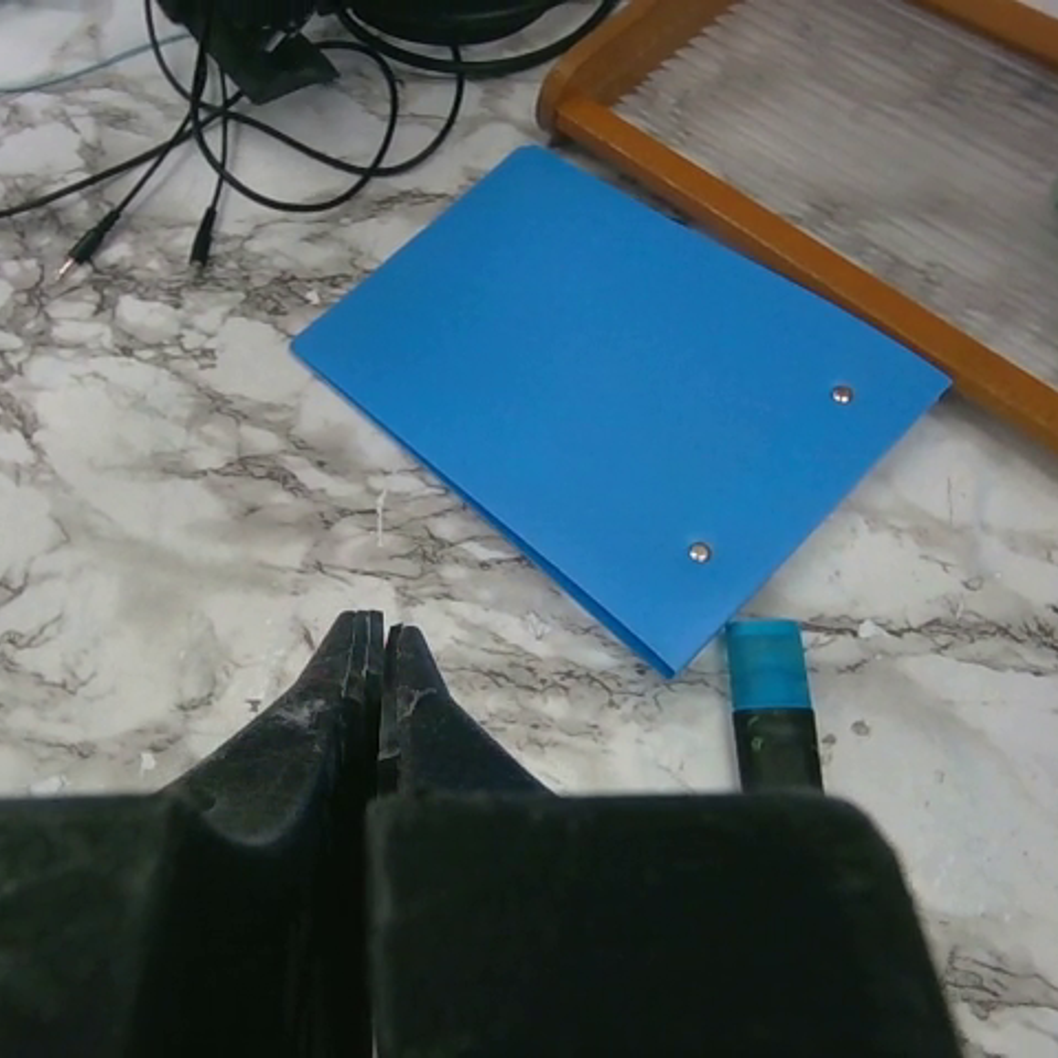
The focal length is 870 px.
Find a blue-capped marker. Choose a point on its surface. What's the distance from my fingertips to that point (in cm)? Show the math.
Where the fingertips would meet: at (391, 648), depth ≈ 14.9 cm
Blue-capped marker: at (774, 721), depth ≈ 29.7 cm
Ahead = object depth − fingertip depth = 29.7 − 14.9 = 14.8 cm
Right of the fingertips ≈ 12.6 cm
Down from the fingertips ≈ 4.5 cm
Distance = √(ahead² + right² + down²) = √(14.8² + 12.6² + 4.5²) = 20.0 cm
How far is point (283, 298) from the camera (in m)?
0.415
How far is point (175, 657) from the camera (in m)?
0.352
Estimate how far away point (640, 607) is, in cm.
31.5
